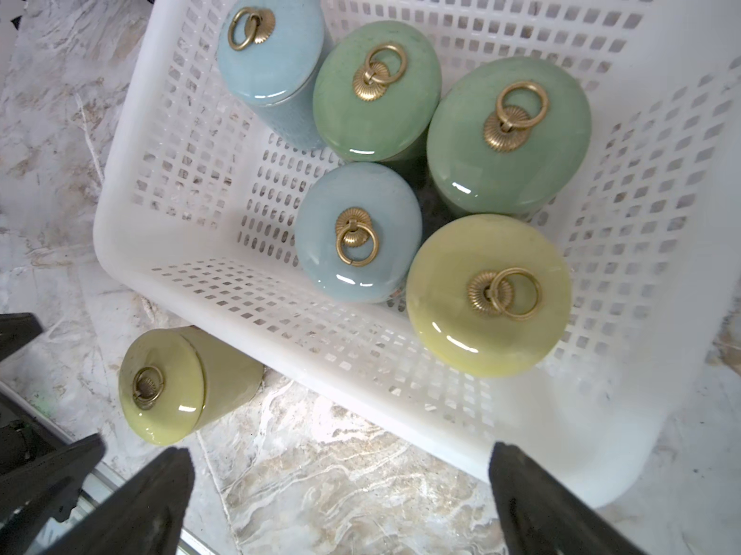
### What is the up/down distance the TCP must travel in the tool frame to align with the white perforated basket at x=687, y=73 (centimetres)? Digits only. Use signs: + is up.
+10.5

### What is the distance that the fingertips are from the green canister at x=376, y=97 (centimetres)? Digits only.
17.4

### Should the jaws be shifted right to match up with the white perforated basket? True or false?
true

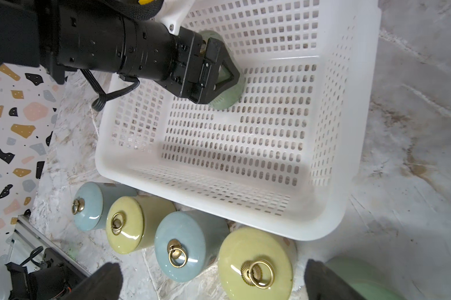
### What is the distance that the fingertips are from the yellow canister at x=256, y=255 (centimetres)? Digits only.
11.9

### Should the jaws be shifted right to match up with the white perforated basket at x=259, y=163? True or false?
true

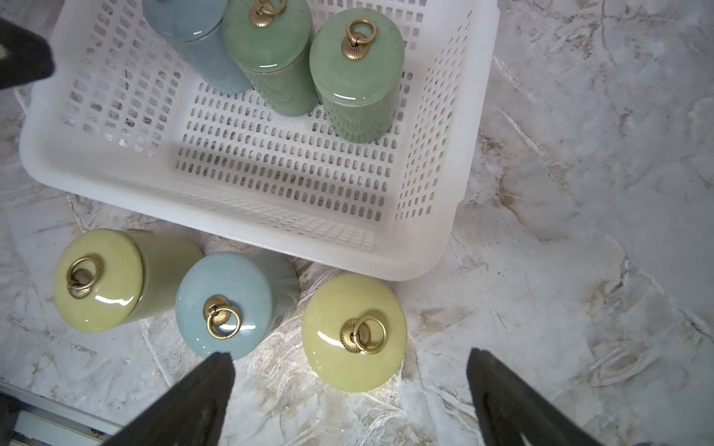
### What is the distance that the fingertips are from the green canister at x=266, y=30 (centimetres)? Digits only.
23.7

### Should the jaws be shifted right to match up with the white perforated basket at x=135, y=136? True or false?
false

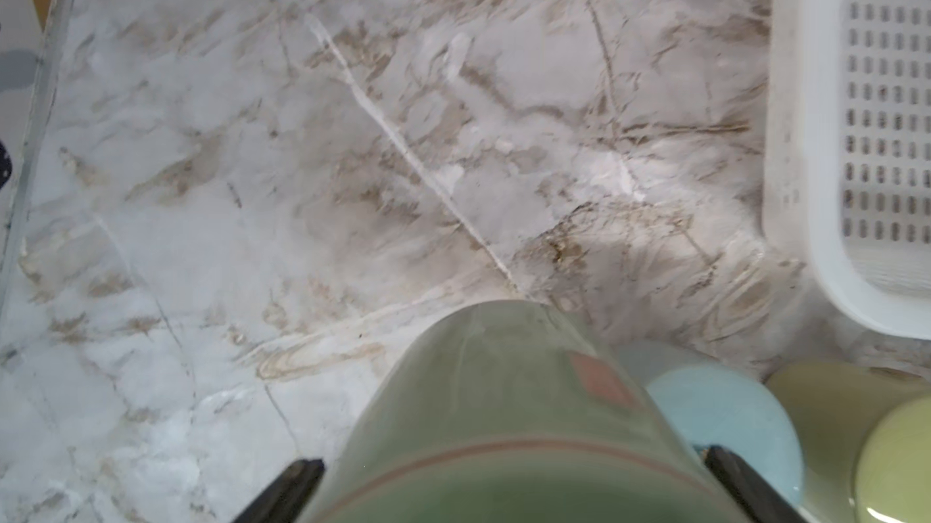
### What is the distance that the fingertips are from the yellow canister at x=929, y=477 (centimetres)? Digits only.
17.6

